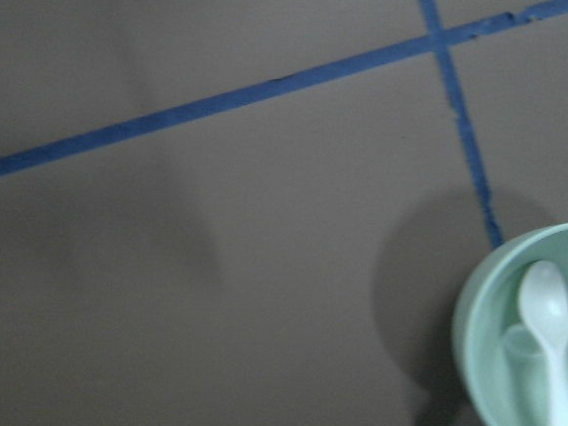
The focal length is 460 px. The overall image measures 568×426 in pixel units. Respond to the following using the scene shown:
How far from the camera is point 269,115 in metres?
0.273

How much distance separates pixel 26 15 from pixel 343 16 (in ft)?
0.595

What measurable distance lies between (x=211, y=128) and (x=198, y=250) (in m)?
0.072

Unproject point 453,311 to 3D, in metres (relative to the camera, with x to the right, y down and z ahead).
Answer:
(0.105, 0.061, 0.285)

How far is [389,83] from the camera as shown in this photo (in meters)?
0.275

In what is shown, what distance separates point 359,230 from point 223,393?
12.9cm

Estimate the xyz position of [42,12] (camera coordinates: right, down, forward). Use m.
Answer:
(-0.137, -0.114, 0.262)

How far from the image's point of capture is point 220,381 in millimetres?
279

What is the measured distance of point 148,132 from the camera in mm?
269

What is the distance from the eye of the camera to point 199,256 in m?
0.275

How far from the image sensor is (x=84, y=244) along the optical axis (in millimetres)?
271

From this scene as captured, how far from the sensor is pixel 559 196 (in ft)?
0.934

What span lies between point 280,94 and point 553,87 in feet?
0.552

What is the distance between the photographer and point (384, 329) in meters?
0.283

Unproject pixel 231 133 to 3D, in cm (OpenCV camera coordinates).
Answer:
(-3.1, -4.7, 27.2)

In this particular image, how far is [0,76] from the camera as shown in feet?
0.861

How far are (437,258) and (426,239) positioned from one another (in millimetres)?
14

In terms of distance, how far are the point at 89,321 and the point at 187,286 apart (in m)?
0.061
